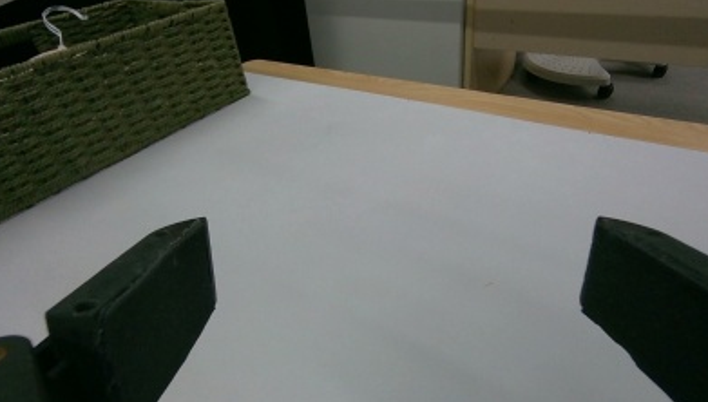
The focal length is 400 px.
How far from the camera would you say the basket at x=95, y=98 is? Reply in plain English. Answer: The camera is separated from the basket at x=95, y=98 by 16.0 inches.
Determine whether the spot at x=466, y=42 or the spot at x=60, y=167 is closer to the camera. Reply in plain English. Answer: Looking at the spot at x=466, y=42 and the spot at x=60, y=167, what sits nearer the lens is the spot at x=60, y=167.
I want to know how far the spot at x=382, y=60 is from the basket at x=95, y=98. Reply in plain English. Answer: The actual distance between the spot at x=382, y=60 and the basket at x=95, y=98 is close to 55.4 inches.
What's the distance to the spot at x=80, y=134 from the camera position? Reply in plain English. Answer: The depth of the spot at x=80, y=134 is 15.9 inches.
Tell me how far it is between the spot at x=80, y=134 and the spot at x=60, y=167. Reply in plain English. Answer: Between the spot at x=80, y=134 and the spot at x=60, y=167, the distance is 1.5 inches.
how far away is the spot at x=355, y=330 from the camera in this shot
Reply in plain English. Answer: The spot at x=355, y=330 is at a depth of 9.2 inches.
